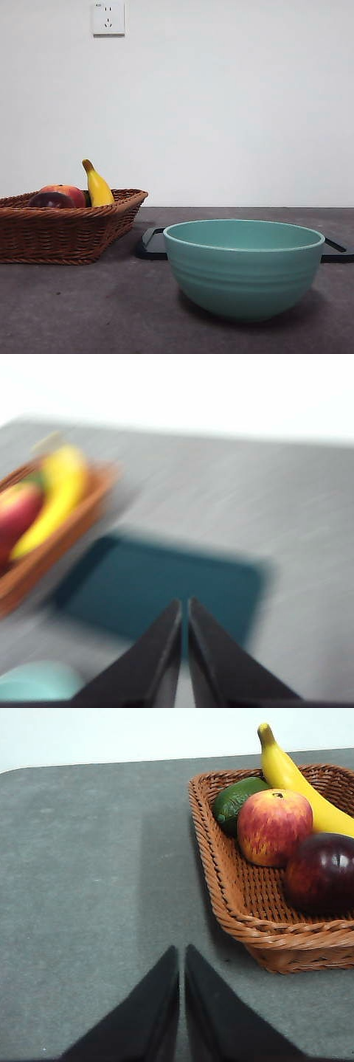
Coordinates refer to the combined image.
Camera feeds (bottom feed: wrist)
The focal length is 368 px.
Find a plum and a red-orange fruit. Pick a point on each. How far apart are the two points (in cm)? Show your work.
Plum: at (328, 871), depth ≈ 26.6 cm
Red-orange fruit: at (273, 827), depth ≈ 32.3 cm
Offset across the image ≈ 4.5 cm
Depth offset = 32.3 − 26.6 = 5.7 cm
Total distance = √(offset across the image² + depth offset²) = √(4.5² + 5.7²) = 7.3 cm
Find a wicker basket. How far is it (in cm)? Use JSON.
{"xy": [306, 941], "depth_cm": 20.7}
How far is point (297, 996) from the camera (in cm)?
24.5
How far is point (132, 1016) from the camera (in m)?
0.08
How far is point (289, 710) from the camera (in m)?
0.68
